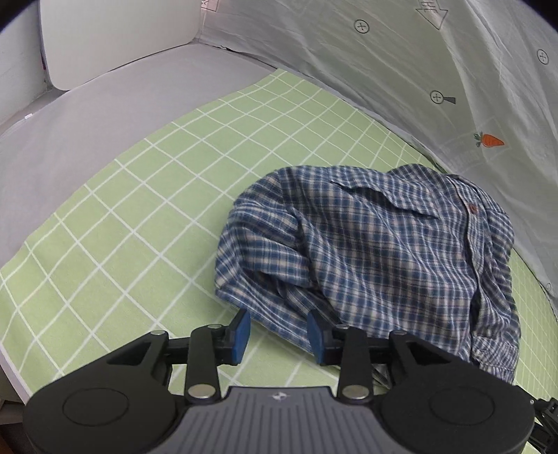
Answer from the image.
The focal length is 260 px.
1. Which one's further back, the grey carrot-print cloth at (400, 70) or the point at (266, 198)?
The grey carrot-print cloth at (400, 70).
2. How far away from the viewer does the point at (76, 285) sit in inches?
Approximately 7.1 inches.
3. Determine whether the green grid-patterned sheet at (146, 217) is positioned at a distance of less than 4 inches from the camera. (Y/N)
N.
4. Camera distance of the point at (294, 299) in inches?
Approximately 7.7 inches.
5. Not the pixel distance, the real one: how far is the green grid-patterned sheet at (146, 217) from the grey carrot-print cloth at (400, 70) in inches?
Approximately 18.7 inches.
6. Depth reading at the point at (308, 88) in inches?
Approximately 16.3 inches.
7. What's the distance to the point at (331, 110) from the camera position in inches?
Approximately 16.0 inches.
8. What's the range from the camera to the point at (60, 179) in inches?
Approximately 8.6 inches.
